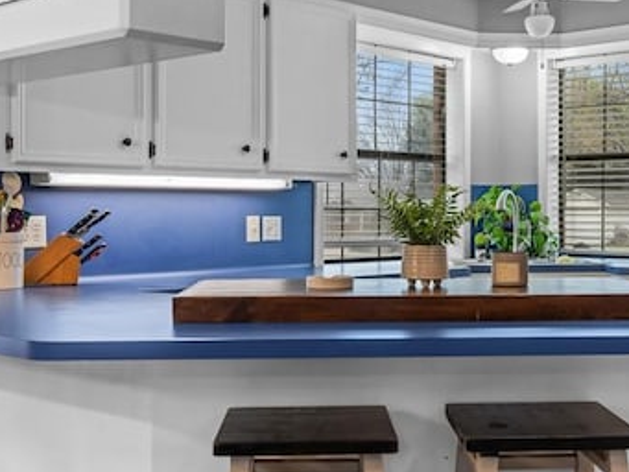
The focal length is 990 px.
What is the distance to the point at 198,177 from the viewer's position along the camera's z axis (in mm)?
4306

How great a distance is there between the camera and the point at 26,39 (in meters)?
2.47

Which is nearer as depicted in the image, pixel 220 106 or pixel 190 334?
pixel 190 334

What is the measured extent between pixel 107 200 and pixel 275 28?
1076 mm

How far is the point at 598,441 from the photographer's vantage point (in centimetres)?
206

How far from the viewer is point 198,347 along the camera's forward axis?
219 centimetres

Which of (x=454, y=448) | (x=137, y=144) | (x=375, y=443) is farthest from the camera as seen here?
(x=137, y=144)

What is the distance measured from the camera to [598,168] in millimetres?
5629

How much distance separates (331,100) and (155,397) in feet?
8.36

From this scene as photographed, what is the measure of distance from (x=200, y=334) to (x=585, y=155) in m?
3.91

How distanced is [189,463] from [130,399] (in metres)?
0.21

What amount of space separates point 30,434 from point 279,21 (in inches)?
93.7

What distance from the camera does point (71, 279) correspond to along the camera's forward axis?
383cm

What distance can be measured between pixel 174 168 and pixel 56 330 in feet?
5.86

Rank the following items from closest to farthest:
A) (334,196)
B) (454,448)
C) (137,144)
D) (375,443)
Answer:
1. (375,443)
2. (454,448)
3. (137,144)
4. (334,196)

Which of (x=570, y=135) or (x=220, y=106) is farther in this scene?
(x=570, y=135)

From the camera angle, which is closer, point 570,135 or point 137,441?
point 137,441

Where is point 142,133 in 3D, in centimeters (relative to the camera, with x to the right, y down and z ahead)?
(-68, -41, 400)

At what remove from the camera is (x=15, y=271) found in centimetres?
367

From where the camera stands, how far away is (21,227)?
12.1ft

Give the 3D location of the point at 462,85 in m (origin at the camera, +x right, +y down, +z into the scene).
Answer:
(0.85, -0.87, 5.66)

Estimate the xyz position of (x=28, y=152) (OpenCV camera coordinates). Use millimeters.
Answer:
(-1021, -302, 3631)

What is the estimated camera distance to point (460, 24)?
5.55m
